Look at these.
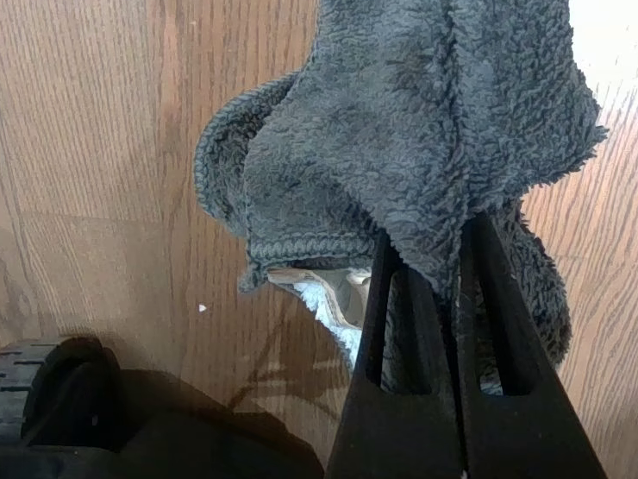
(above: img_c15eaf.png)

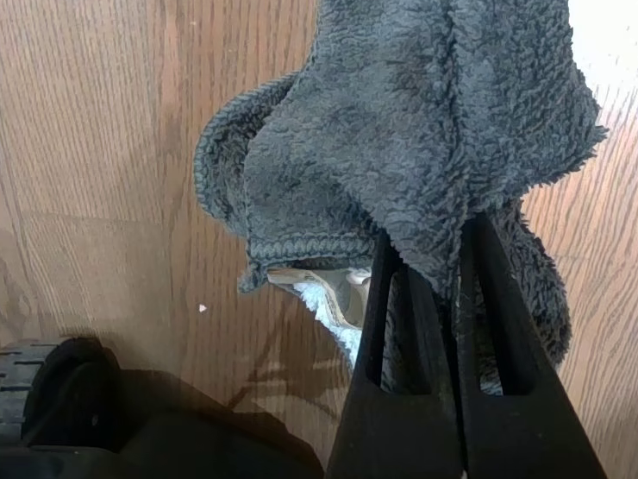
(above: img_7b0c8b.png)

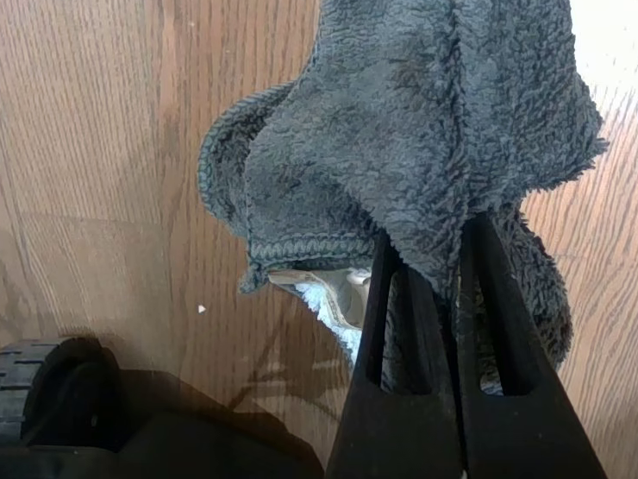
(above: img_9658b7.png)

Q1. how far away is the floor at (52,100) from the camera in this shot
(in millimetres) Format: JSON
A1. {"answer_mm": 482}

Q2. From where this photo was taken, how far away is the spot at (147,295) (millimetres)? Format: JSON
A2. {"answer_mm": 545}

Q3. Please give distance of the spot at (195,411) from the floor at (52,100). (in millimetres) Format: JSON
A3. {"answer_mm": 323}

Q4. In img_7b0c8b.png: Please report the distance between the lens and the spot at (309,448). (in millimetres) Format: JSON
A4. {"answer_mm": 590}

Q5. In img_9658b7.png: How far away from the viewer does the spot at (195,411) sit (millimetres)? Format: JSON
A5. {"answer_mm": 595}

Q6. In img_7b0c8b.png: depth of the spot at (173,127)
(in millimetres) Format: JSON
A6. {"answer_mm": 474}

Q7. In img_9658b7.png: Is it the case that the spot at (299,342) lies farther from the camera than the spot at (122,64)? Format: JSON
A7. {"answer": true}

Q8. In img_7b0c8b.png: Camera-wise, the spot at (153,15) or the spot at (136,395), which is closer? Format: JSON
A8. {"answer": "spot at (153,15)"}

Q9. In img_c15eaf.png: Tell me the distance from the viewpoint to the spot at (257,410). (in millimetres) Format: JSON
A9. {"answer_mm": 581}

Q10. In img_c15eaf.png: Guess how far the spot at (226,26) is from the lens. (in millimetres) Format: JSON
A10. {"answer_mm": 434}

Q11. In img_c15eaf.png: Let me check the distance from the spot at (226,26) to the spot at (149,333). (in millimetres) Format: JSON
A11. {"answer_mm": 298}

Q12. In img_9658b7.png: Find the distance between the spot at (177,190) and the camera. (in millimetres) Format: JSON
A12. {"answer_mm": 496}

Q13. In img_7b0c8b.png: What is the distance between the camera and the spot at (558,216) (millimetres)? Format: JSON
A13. {"answer_mm": 444}

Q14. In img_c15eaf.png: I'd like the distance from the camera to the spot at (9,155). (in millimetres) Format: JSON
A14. {"answer_mm": 509}

